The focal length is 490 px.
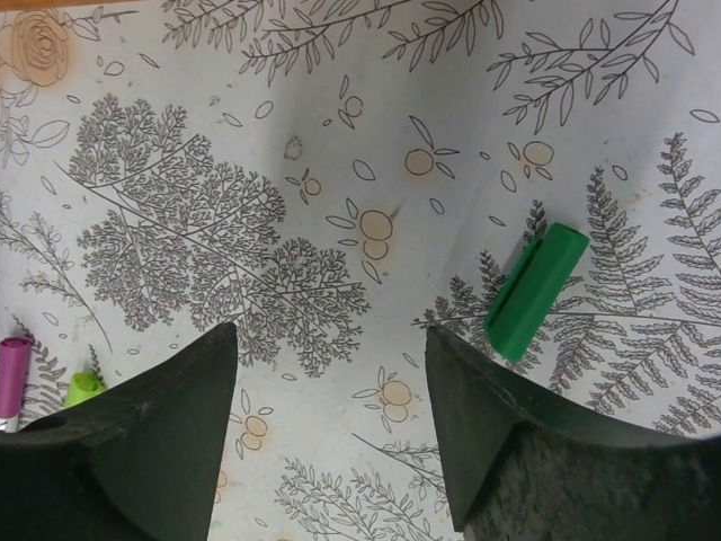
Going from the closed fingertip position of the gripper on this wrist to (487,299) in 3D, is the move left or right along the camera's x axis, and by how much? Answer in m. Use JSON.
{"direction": "right", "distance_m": 0.049}

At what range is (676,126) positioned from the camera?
0.133 meters

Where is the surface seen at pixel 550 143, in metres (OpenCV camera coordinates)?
(0.053, -0.036, 0.141)

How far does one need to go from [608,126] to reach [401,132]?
0.057 metres

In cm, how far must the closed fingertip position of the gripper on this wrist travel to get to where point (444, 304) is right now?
3.9

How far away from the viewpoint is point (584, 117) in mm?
137

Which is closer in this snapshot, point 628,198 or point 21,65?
point 628,198

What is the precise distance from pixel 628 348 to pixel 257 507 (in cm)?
15.6

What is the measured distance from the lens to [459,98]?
0.472 ft

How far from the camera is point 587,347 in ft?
0.502

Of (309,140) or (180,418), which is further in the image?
(309,140)

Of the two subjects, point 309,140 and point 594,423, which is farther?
point 309,140

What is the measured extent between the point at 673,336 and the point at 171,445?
139 millimetres

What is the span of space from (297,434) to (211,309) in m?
0.059

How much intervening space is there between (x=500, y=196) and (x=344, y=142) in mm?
51

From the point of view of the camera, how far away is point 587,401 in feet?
0.516

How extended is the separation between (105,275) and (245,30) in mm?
110

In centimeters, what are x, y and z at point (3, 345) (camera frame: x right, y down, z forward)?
(-16.0, 3.4, 20.8)

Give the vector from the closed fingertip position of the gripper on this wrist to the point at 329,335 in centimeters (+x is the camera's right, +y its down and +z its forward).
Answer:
(-0.2, 0.4, 2.5)

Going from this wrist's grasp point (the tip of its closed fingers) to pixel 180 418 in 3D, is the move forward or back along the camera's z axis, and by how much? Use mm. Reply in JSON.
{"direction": "back", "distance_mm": 58}

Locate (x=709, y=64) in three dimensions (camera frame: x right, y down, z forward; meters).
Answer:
(0.088, -0.052, 0.128)

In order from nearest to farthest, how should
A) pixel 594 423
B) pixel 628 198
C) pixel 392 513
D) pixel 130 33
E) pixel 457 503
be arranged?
pixel 594 423
pixel 457 503
pixel 628 198
pixel 130 33
pixel 392 513

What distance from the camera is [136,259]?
187 mm

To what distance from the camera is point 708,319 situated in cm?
14.2

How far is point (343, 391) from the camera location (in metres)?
0.179

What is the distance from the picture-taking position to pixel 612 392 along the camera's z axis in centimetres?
15.5

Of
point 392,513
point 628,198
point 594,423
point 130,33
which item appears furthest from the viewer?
point 392,513
